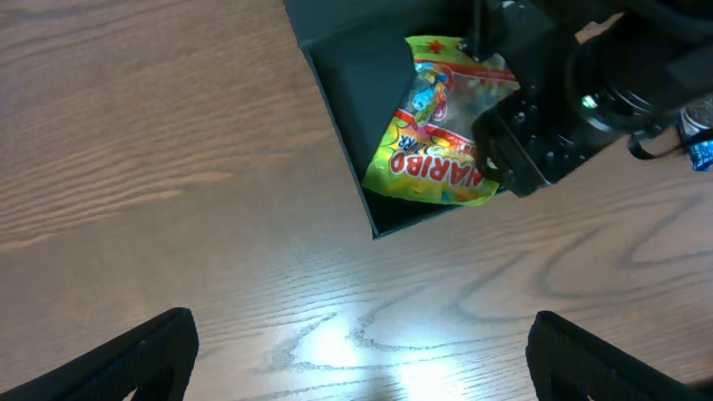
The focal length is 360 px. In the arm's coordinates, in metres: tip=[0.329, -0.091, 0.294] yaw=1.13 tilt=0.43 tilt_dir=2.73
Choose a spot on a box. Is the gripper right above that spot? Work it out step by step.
Box: at (350, 31)
Going straight down, the gripper lands at: (362, 224)
Error right in the picture ≈ -0.012 m
Error up in the picture ≈ 0.179 m
Picture right, in the arm's axes = (cos(yaw), sin(yaw)) = (cos(1.13), sin(1.13)) = (0.427, 0.904)
Picture up, in the arm's axes = (-sin(yaw), cos(yaw)) = (-0.904, 0.427)
Move = error right × picture right + error up × picture up = -0.012 × (0.427, 0.904) + 0.179 × (-0.904, 0.427) = (-0.167, 0.066) m
New position = tip + move = (0.329, -0.091) + (-0.167, 0.066) = (0.162, -0.025) m
Length of the move = √((-0.167)² + 0.066²) = 0.180 m
Lined up (within 0.02 m)? 0.180 ≥ 0.02, so no
